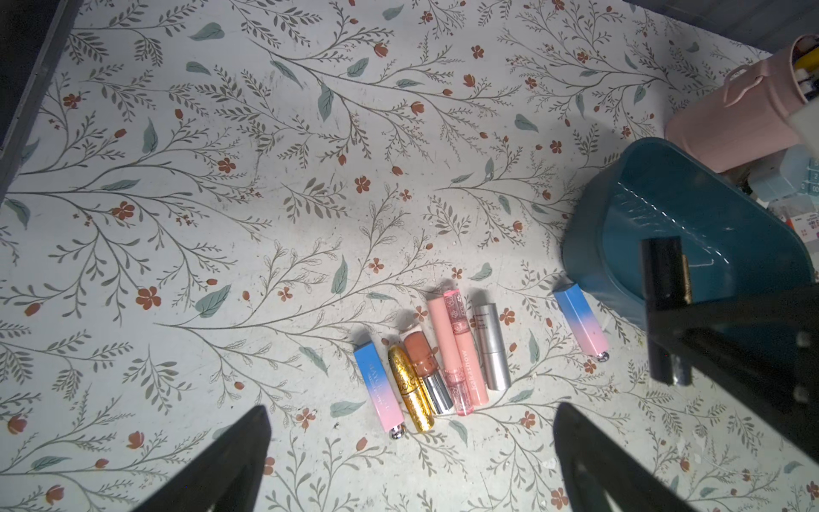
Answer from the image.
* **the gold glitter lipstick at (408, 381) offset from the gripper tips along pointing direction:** 12 cm
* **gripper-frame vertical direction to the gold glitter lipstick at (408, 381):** down
